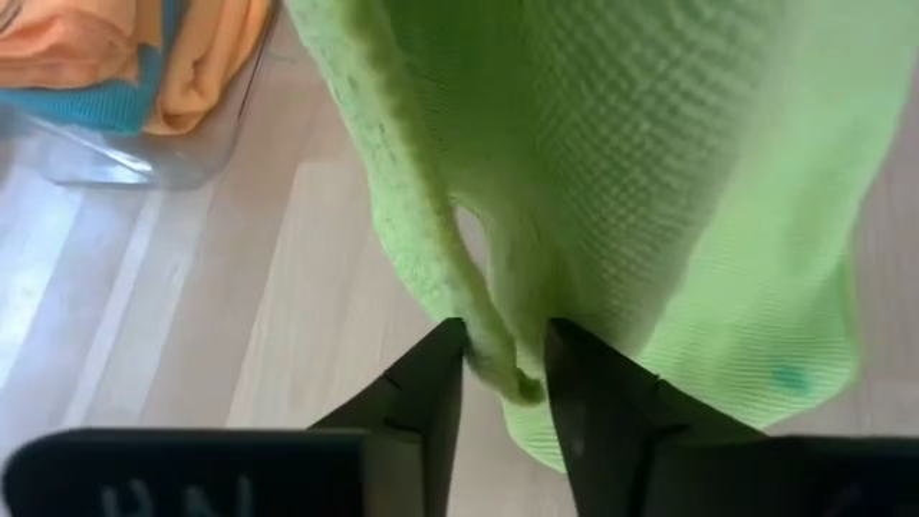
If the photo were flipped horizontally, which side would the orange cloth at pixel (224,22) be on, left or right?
right
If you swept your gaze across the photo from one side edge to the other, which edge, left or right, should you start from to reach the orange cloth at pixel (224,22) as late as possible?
right
